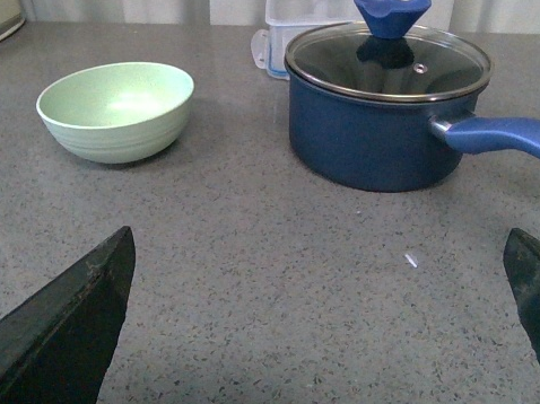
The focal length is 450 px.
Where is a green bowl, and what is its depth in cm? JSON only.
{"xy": [113, 113], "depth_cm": 44.8}
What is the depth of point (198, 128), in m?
0.45
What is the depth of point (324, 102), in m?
0.33
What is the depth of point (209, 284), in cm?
28.1
